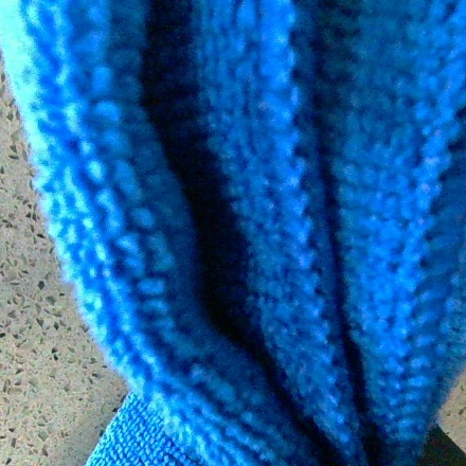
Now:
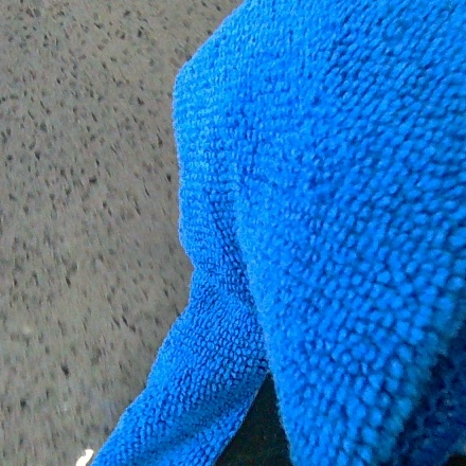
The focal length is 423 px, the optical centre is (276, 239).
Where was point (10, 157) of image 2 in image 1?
out of view
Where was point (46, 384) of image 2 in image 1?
out of view
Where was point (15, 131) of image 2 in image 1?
out of view
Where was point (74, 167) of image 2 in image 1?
out of view
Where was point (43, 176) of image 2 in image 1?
out of view
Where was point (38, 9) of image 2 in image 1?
out of view
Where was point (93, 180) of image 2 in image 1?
out of view
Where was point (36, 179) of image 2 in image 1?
out of view
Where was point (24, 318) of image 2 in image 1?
out of view
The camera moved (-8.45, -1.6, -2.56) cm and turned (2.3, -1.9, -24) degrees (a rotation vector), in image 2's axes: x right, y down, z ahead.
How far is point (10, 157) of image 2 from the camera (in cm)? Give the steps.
Same point in image 1: out of view, so can't triangulate
Depth ≈ 14.7 cm
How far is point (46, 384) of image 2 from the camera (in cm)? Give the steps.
Same point in image 1: out of view, so can't triangulate
Depth ≈ 14.3 cm
